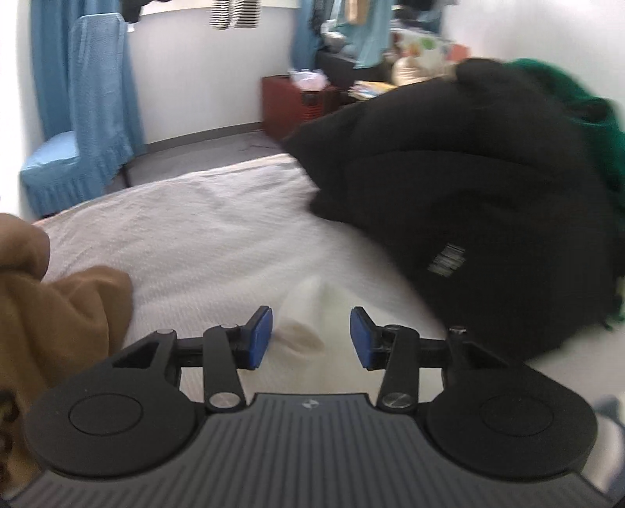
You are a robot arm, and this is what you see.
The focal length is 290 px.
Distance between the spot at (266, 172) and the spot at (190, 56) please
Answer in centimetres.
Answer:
145.5 cm
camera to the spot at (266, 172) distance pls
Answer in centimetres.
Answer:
42.9 cm
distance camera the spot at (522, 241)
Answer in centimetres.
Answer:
17.2 cm
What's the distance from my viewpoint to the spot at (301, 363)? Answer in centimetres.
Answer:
22.4 cm
